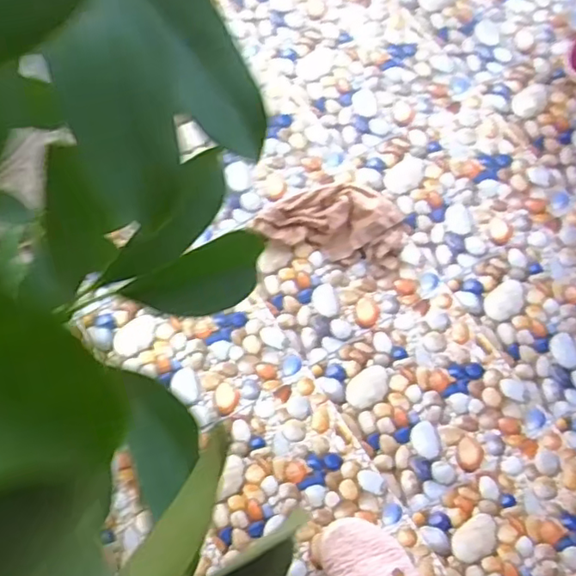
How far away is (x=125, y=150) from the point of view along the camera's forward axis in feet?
0.344

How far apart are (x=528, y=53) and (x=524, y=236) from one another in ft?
1.356

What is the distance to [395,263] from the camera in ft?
3.696

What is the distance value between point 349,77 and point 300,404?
26.01 inches

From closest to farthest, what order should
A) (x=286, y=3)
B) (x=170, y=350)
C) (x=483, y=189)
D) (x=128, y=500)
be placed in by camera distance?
(x=128, y=500) → (x=170, y=350) → (x=483, y=189) → (x=286, y=3)

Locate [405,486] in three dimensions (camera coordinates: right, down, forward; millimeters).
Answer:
(193, 331, 986)

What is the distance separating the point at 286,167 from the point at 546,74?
0.558m

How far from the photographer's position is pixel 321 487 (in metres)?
0.966

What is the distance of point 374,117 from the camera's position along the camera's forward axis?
4.152ft

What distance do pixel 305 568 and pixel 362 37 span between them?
1025 mm

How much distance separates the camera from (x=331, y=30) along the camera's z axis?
130.3 centimetres

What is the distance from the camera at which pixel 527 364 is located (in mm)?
1086

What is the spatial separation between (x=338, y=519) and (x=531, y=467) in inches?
13.49

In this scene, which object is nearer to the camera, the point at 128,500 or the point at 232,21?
the point at 128,500

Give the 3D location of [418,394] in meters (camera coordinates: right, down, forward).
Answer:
(0.219, 0.186, 1.042)

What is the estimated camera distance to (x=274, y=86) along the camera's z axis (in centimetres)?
124.0

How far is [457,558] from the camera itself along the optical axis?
0.947 meters

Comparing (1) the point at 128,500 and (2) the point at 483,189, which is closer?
(1) the point at 128,500

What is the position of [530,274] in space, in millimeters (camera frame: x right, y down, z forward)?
(426, -15, 1153)

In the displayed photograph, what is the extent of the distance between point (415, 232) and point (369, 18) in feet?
1.600

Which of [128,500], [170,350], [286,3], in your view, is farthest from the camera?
[286,3]

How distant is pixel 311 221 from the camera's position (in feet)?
3.676
